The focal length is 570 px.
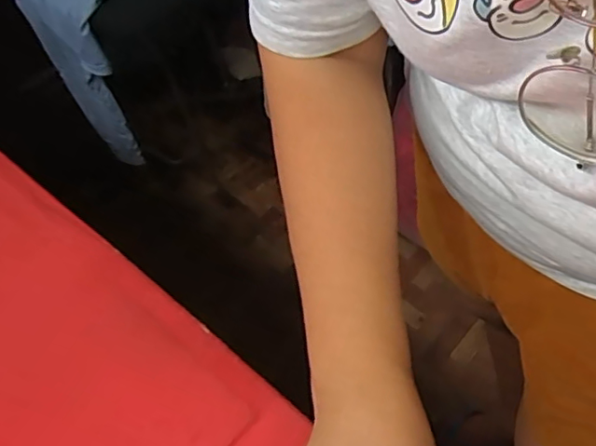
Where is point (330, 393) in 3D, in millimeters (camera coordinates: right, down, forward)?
(21, 99, 344)

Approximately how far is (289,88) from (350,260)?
0.124 meters

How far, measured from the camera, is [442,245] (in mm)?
644

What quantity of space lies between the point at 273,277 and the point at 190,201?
1.214 feet

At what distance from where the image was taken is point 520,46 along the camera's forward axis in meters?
0.246

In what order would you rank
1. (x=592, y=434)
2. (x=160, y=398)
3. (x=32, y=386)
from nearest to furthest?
(x=160, y=398), (x=32, y=386), (x=592, y=434)

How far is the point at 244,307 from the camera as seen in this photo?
4.911 feet

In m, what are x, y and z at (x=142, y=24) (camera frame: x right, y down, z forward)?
(-0.320, -0.414, 1.186)

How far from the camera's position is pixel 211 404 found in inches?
16.65

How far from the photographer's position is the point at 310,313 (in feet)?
1.189

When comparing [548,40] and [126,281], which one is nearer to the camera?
[548,40]

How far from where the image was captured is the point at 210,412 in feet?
1.374

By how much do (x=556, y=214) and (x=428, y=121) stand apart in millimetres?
118

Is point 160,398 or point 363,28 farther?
point 160,398

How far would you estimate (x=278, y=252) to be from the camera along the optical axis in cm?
158.8

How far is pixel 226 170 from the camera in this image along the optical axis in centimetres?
171.7

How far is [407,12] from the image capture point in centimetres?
27.2

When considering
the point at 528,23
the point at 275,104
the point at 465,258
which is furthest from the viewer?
the point at 465,258

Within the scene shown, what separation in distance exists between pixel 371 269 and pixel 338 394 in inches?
2.94

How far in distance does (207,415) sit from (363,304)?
0.151 meters

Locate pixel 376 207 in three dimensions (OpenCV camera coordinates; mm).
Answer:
(51, -10, 360)

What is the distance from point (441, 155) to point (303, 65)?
4.62 inches
